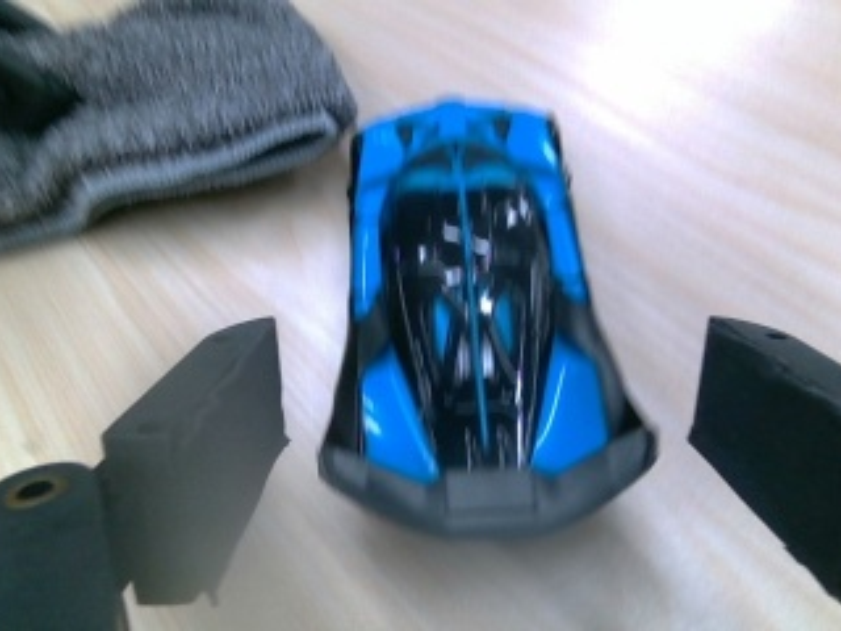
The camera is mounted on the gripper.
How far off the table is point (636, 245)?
Its height is 0.0 cm.

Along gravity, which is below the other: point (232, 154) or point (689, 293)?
Point (689, 293) is lower.

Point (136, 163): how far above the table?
It's 2.6 cm up.

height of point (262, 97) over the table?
Its height is 3.2 cm.

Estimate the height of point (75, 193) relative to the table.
It's 1.8 cm up.

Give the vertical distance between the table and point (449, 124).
It's 2.1 cm up.

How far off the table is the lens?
The camera is at 14.4 cm.

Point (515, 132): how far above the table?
Its height is 2.2 cm.

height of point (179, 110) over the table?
It's 3.3 cm up.

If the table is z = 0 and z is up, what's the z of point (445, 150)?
It's 2.3 cm up.

